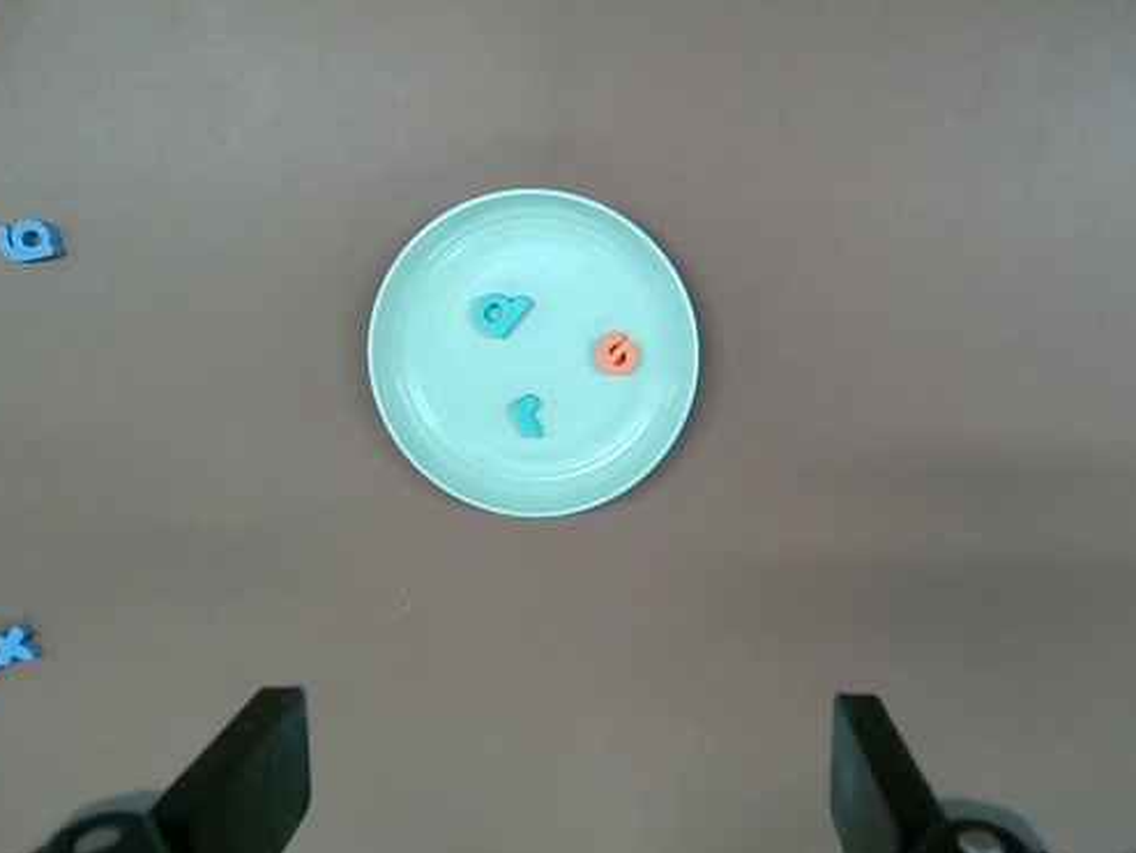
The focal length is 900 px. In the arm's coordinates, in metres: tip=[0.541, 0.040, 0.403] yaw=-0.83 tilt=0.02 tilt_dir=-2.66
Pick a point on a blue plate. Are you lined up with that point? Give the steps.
Blue plate: pixel (501, 402)
Where the gripper would land: (617, 396)
Error right in the picture: about -0.073 m
Error up in the picture: about -0.003 m
Picture right, in the arm's axes = (cos(yaw), sin(yaw)) = (cos(-0.83), sin(-0.83)) = (0.675, -0.738)
Picture up, in the arm's axes = (-sin(yaw), cos(yaw)) = (0.738, 0.675)
Move = error right * picture right + error up * picture up = -0.073 * (0.675, -0.738) + (-0.003) * (0.738, 0.675) = (-0.051, 0.052) m
New position = tip + move = (0.541, 0.040) + (-0.051, 0.052) = (0.490, 0.092) m
Length of the move = sqrt((-0.051)^2 + 0.052^2) = 0.073 m
Lined up (within 0.02 m)? 0.073 >= 0.02, so no
